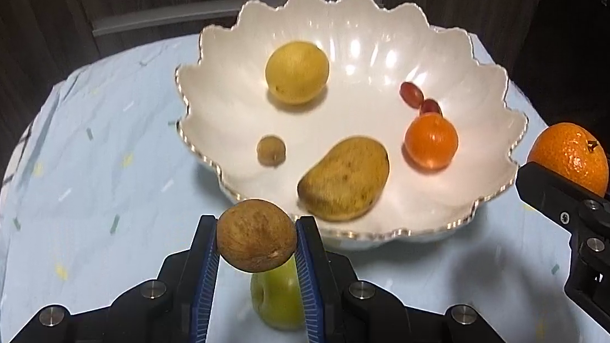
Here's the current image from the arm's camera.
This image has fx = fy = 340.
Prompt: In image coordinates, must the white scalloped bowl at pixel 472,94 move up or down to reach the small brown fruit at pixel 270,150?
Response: Down

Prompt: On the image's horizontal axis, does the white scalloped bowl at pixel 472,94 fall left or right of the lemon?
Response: Right

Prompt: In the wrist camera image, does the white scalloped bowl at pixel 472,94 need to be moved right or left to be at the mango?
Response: Left

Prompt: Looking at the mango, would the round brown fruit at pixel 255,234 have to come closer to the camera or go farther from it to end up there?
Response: Farther

